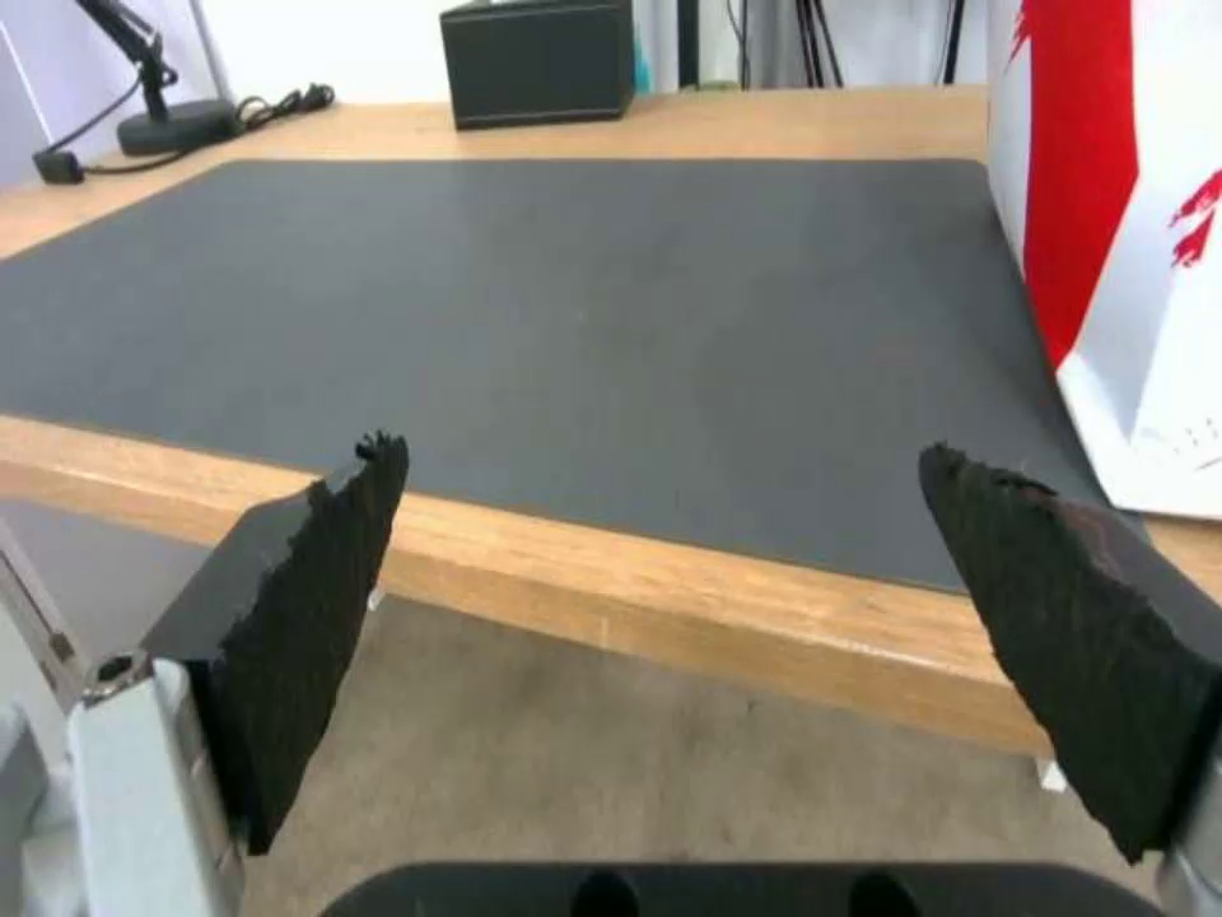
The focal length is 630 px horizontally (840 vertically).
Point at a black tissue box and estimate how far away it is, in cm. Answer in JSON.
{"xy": [537, 57], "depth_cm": 69.3}
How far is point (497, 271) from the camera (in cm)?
46.3
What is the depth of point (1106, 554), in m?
0.088
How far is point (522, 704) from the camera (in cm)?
118.0
